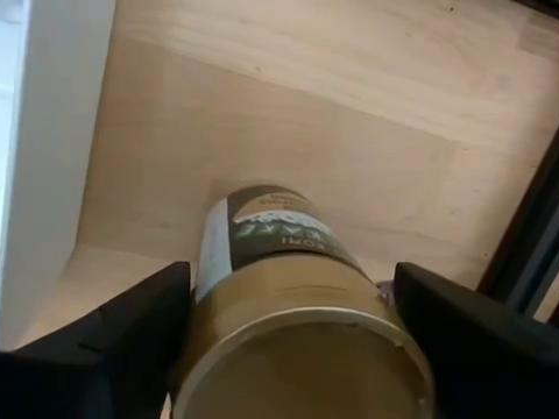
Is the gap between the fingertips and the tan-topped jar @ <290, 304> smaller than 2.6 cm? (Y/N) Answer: N
